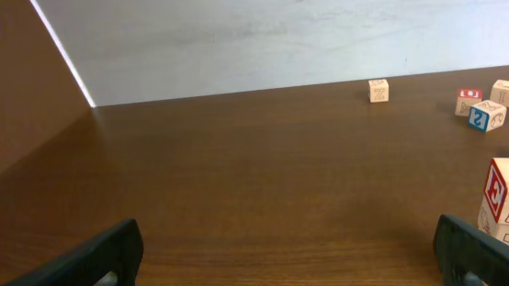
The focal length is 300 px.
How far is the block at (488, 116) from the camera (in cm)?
39.1
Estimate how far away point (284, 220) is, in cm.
32.0
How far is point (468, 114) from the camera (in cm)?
43.7
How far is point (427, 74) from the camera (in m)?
0.587
